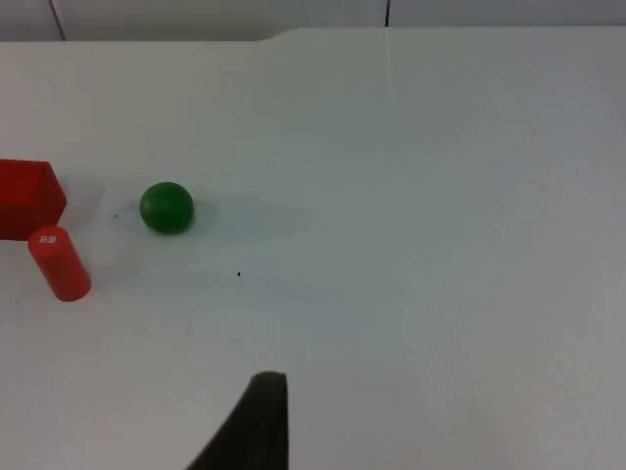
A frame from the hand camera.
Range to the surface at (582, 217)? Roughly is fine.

Close to 535 millimetres.

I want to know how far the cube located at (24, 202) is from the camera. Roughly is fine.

479 millimetres.

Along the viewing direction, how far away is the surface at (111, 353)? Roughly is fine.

Approximately 447 millimetres.

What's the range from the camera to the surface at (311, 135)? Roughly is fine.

About 611 millimetres.

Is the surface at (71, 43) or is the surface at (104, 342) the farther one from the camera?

The surface at (71, 43) is further.

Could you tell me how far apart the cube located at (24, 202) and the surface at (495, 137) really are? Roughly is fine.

Straight line: 441 millimetres.

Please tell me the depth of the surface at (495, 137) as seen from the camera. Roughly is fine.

About 608 millimetres.

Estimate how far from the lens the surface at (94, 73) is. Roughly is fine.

I'd say 680 millimetres.

